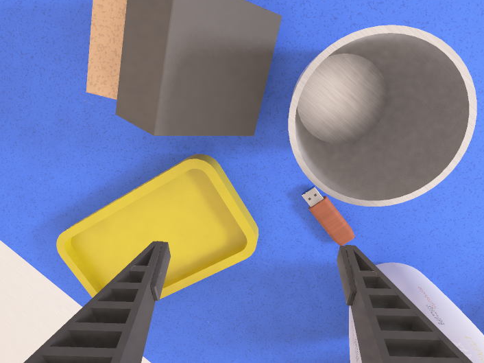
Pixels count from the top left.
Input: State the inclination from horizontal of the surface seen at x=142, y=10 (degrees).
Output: About 37 degrees.
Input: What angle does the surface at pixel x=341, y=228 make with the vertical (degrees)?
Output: About 89 degrees.
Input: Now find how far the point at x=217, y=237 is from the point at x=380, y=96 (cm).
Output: About 16 centimeters.
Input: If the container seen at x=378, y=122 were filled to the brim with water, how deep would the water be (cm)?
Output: About 11 centimeters.
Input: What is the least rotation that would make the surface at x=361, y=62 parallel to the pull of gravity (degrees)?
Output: About 90 degrees.
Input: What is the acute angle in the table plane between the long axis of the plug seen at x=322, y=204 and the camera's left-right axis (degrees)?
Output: About 51 degrees.
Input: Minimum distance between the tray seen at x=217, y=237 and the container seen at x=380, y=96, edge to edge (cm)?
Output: About 7 centimeters.
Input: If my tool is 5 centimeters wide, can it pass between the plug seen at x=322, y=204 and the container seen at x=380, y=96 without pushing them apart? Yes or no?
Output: No.
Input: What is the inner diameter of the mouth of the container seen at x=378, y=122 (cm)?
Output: About 7 centimeters.
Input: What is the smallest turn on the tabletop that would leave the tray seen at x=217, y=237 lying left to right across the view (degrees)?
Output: About 31 degrees.
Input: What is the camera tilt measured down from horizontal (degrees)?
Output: About 70 degrees.
